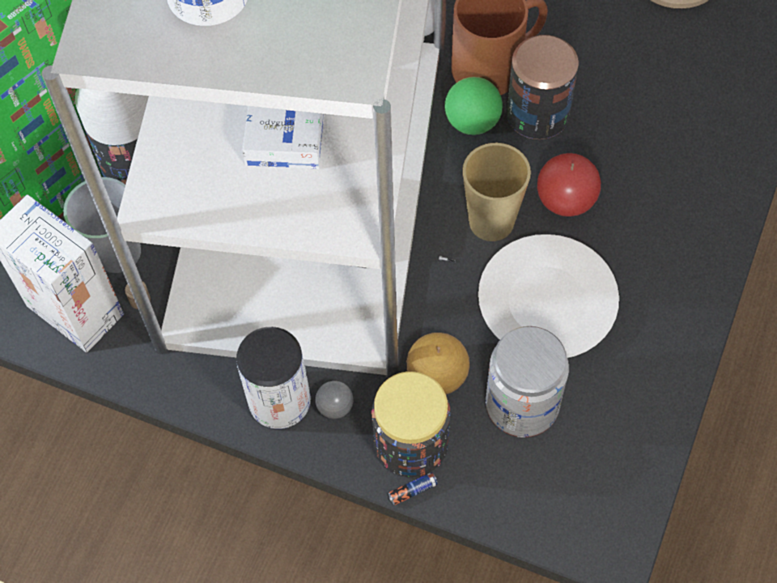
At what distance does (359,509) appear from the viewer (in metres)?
2.32

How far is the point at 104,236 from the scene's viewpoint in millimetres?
1436

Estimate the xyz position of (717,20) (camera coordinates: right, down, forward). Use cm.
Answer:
(40.7, -33.5, 167.5)

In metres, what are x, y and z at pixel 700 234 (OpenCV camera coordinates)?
(0.355, -0.065, 1.537)

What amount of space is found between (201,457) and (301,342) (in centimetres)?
95.8

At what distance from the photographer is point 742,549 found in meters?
2.27

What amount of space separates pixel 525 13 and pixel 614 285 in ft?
1.08

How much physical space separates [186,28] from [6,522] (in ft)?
4.88

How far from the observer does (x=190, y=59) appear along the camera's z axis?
3.406ft

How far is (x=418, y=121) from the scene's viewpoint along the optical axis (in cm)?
159.4

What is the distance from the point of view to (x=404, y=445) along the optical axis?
4.370 feet

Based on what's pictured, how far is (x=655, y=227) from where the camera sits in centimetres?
154.3

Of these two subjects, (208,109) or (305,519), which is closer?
(208,109)

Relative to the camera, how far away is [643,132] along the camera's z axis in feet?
5.25

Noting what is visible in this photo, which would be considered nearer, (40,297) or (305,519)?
(40,297)

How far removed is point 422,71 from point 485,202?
254 millimetres

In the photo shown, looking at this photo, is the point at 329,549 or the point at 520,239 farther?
the point at 329,549
